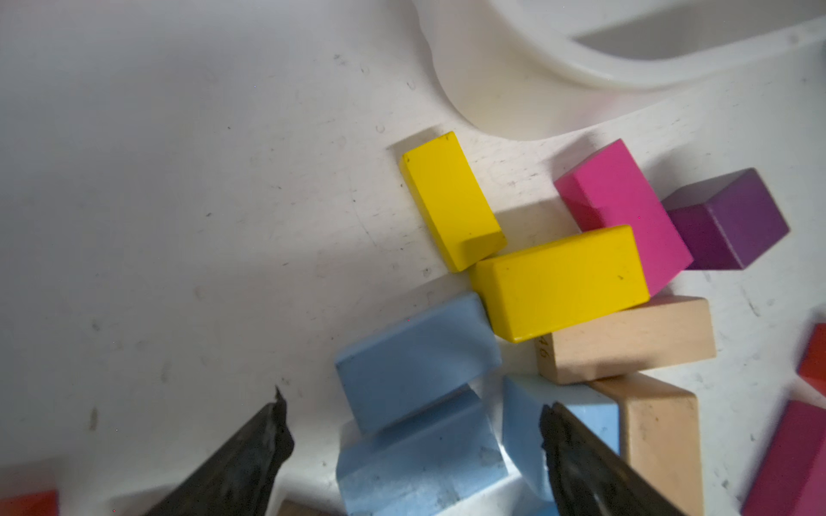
Q1. Wedging a spacer between the blue block at (414,362) and the purple block at (727,217), should it be placed just right or left of the purple block at (727,217) in the image?
A1. left

Q2. Tapping the purple block at (727,217) on its right edge sends it which way, toward the centre or away from the centre of the image?
A2. toward the centre

Q3. If the plain wood block at (661,334) were turned to face toward the blue block at (414,362), which way would it face in the image, left or right?
A3. left

Q4. Viewed upside down, would the yellow block at (443,185) look lower in the photo than the plain wood block at (661,334)?
A4. yes

